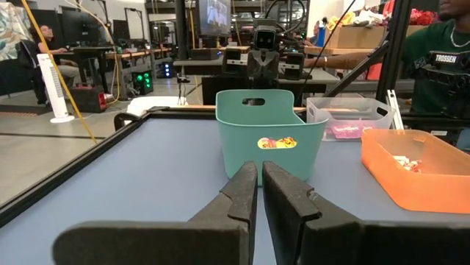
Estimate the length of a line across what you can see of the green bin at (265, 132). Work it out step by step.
Physical size ≈ 16.0 cm
Opposite edges: (220, 138), (322, 136)
Apparent size = √((322 − 220)² + (138 − 136)²) = 102 px
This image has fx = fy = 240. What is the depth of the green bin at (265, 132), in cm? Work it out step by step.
Distance from the camera = focal length × physical size / apparent size = 240 × 16.0 / 102 = 37.6 cm
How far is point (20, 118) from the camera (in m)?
3.614
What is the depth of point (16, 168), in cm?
218.6
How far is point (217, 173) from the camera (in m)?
0.456
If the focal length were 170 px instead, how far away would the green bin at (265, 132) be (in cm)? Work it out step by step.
Distance from the camera = focal length × physical size / apparent size = 170 × 16.0 / 102 = 26.7 cm
